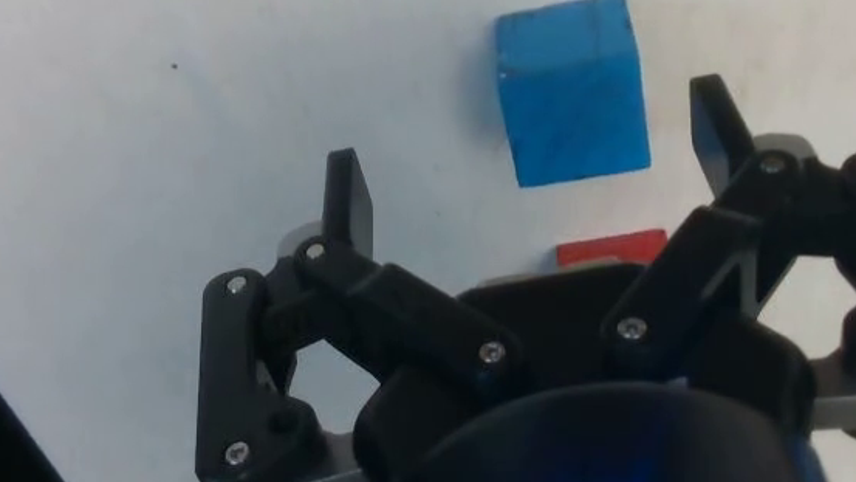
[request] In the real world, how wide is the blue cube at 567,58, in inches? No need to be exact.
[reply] about 2 inches
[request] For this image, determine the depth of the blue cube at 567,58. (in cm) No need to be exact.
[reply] about 32 centimetres
